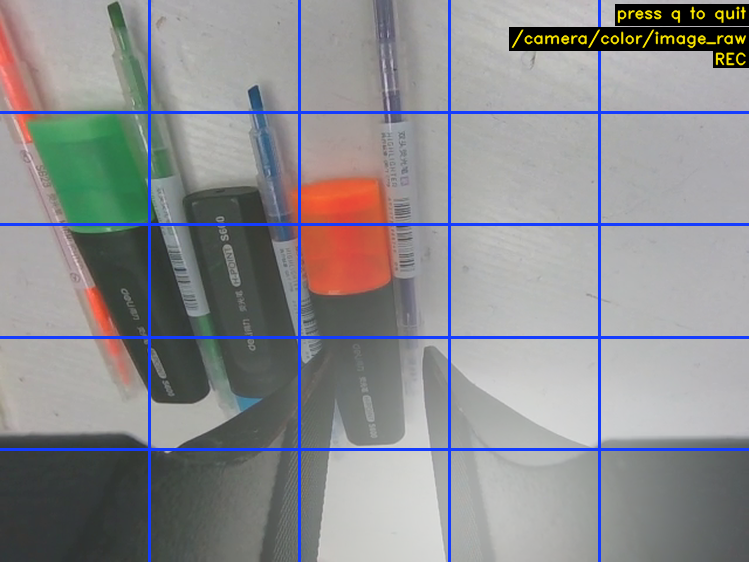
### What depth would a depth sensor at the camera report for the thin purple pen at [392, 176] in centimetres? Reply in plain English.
The camera depth at the thin purple pen at [392, 176] is 13.3 centimetres.

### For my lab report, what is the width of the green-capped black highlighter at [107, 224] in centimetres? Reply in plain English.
To fit around the green-capped black highlighter at [107, 224], the fingers should spread 2.4 centimetres.

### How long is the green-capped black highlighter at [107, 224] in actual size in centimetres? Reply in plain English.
In the real world, the longest dimension of the green-capped black highlighter at [107, 224] is about 10.4 centimetres.

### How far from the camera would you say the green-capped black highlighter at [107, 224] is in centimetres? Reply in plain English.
The distance from the camera to the green-capped black highlighter at [107, 224] is 13.6 centimetres.

